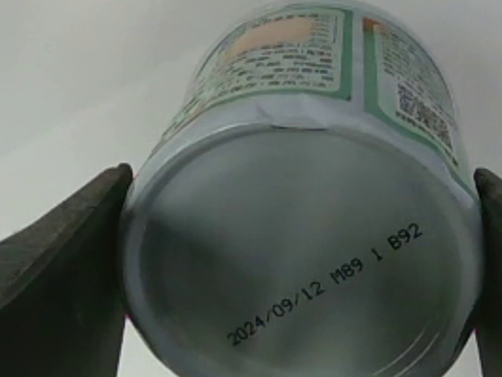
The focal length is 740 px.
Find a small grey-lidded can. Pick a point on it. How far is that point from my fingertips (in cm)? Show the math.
Where the fingertips would meet: pixel (299, 196), depth ≈ 14.9 cm
Small grey-lidded can: pixel (302, 218), depth ≈ 12.1 cm
Ahead = object depth − fingertip depth = 12.1 − 14.9 = -2.8 cm
Right of the fingertips ≈ 0.1 cm
Down from the fingertips ≈ 0.1 cm
Total distance = √(ahead² + right² + down²) = √((-2.8)² + 0.1² + 0.1²) = 2.8 cm
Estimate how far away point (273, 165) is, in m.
0.118
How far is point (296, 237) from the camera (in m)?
0.123
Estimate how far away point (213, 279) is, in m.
0.126
